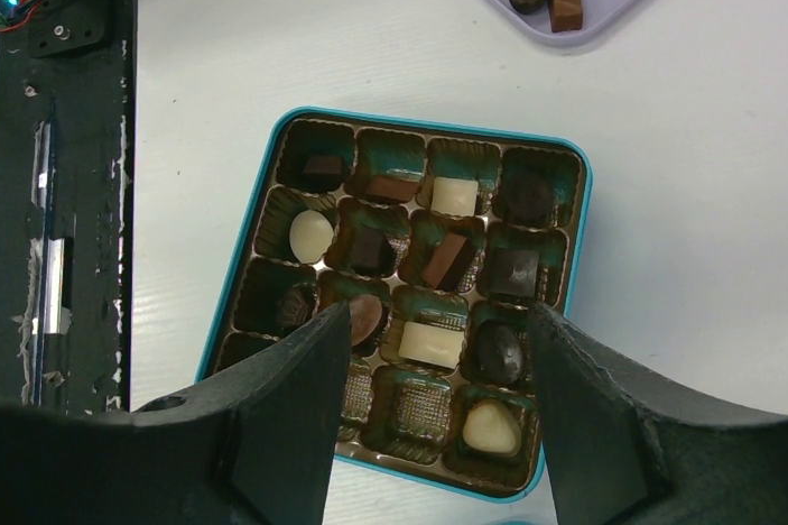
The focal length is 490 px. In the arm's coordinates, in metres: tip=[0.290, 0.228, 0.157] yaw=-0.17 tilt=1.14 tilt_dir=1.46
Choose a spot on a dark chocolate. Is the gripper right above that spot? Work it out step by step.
Dark chocolate: at (453, 256)
Where the gripper would land: (465, 341)
Error right in the picture ≈ -0.007 m
Error up in the picture ≈ 0.048 m
Picture right, in the arm's axes = (cos(yaw), sin(yaw)) = (cos(-0.17), sin(-0.17)) = (0.986, -0.169)
Picture up, in the arm's axes = (-sin(yaw), cos(yaw)) = (0.169, 0.986)
Move = error right × picture right + error up × picture up = -0.007 × (0.986, -0.169) + 0.048 × (0.169, 0.986) = (0.001, 0.049) m
Goal = tip + move = (0.290, 0.228) + (0.001, 0.049) = (0.291, 0.277) m
Distance to move = √(0.001² + 0.049²) = 0.049 m
Lined up (within 0.02 m)? 0.049 ≥ 0.02, so no
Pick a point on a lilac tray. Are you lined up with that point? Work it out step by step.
Lilac tray: at (532, 26)
Where the gripper would land: (465, 341)
Error right in the picture ≈ 0.046 m
Error up in the picture ≈ 0.217 m
Picture right, in the arm's axes = (cos(yaw), sin(yaw)) = (cos(-0.17), sin(-0.17)) = (0.986, -0.169)
Picture up, in the arm's axes = (-sin(yaw), cos(yaw)) = (0.169, 0.986)
Move = error right × picture right + error up × picture up = 0.046 × (0.986, -0.169) + 0.217 × (0.169, 0.986) = (0.082, 0.206) m
Goal = tip + move = (0.290, 0.228) + (0.082, 0.206) = (0.372, 0.434) m
Distance to move = √(0.082² + 0.206²) = 0.222 m
Lined up (within 0.02 m)? 0.222 ≥ 0.02, so no
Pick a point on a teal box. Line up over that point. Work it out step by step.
Teal box: at (414, 398)
Where the gripper would land: (465, 341)
Error right in the picture ≈ -0.031 m
Error up in the picture ≈ -0.030 m
Picture right, in the arm's axes = (cos(yaw), sin(yaw)) = (cos(-0.17), sin(-0.17)) = (0.986, -0.169)
Picture up, in the arm's axes = (-sin(yaw), cos(yaw)) = (0.169, 0.986)
Move = error right × picture right + error up × picture up = -0.031 × (0.986, -0.169) + (-0.030) × (0.169, 0.986) = (-0.036, -0.024) m
Goal = tip + move = (0.290, 0.228) + (-0.036, -0.024) = (0.254, 0.204) m
Distance to move = √((-0.036)² + (-0.024)²) = 0.043 m
Lined up to begin with (within 0.02 m)? 0.043 ≥ 0.02, so no
